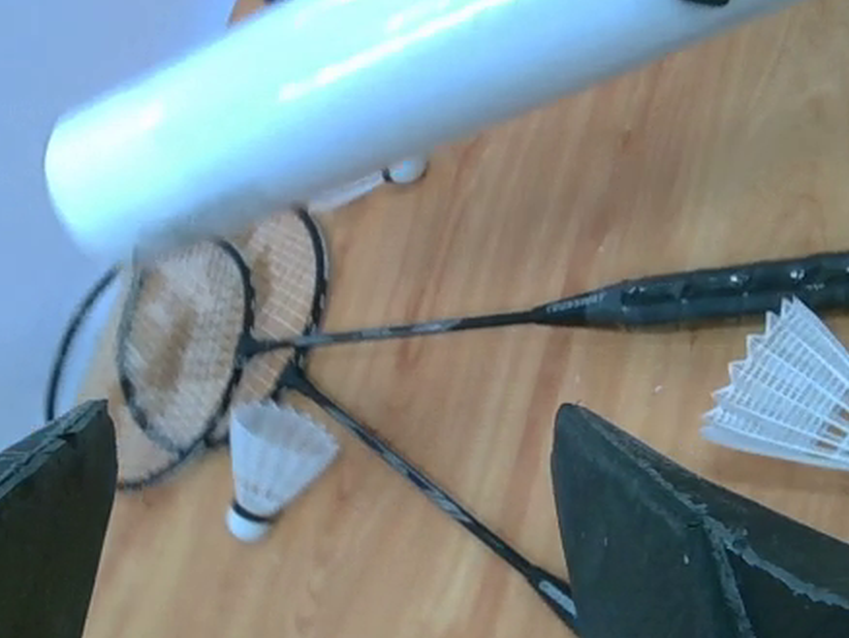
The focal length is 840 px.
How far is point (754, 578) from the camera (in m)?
0.080
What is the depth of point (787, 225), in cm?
36.6
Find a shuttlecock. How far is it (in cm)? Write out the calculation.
Pixel: (282, 446)
Edges: (231, 437), (296, 498)
Size in the image = √((296 − 231)² + (498 − 437)²) = 89 px
Actual size ≈ 5.2 cm
Depth = focal length × actual size / size in the image = 840 × 5.2 / 89 = 49.1 cm
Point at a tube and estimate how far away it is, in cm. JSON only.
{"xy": [504, 6], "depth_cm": 23.0}
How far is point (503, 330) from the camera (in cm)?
44.6
